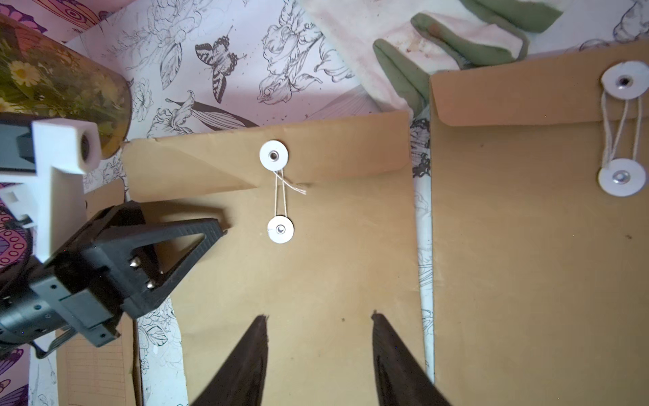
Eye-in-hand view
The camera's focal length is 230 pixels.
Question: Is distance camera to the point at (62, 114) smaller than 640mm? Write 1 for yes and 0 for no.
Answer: 1

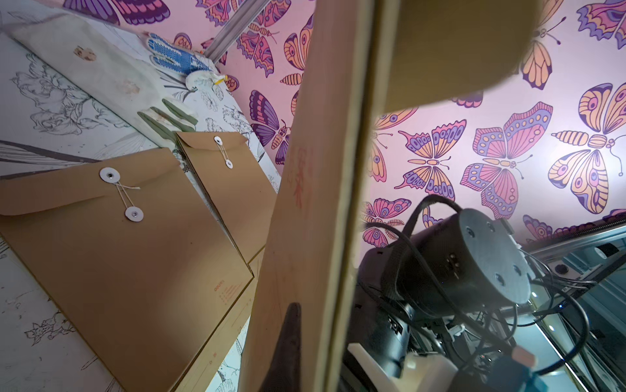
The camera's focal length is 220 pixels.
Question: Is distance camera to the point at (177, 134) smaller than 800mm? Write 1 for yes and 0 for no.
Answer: 1

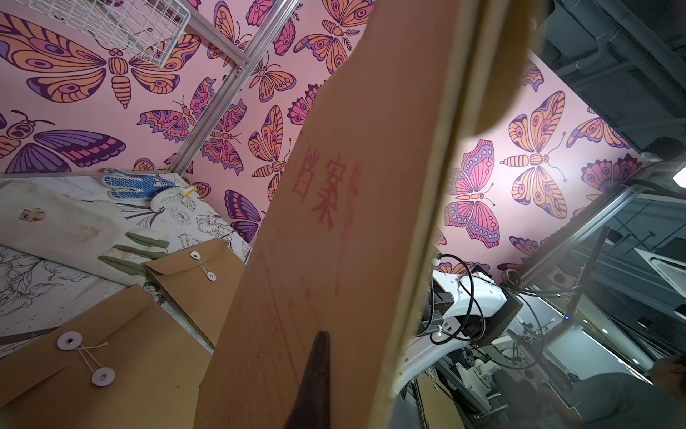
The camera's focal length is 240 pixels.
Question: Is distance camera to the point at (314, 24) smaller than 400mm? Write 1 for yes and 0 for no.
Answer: 0

